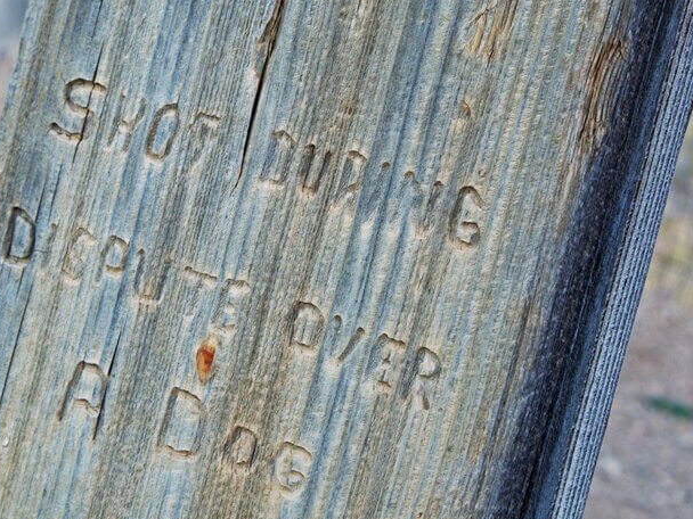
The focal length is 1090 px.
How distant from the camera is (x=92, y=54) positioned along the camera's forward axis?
104 cm

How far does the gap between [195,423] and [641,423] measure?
4766 mm

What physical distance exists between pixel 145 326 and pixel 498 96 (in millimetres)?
396

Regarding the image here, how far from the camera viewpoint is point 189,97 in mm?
1016

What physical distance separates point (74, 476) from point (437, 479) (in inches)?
14.2

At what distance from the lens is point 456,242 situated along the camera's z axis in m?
0.96

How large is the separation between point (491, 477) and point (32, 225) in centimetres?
50

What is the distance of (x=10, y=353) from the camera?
108 centimetres

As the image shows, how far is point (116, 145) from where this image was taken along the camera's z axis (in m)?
1.04

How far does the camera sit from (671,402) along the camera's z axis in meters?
5.79

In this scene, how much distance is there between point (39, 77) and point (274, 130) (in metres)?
0.25

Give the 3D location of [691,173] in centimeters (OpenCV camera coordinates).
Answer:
(267, -67, 875)

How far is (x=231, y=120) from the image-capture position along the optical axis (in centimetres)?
101

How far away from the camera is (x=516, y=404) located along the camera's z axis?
3.18 feet

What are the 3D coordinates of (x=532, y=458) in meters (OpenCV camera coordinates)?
(0.16, 0.18, 0.98)

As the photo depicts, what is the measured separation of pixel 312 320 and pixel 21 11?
25.4 ft

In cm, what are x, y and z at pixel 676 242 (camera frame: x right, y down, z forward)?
(228, -11, 780)

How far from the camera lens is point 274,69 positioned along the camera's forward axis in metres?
0.99
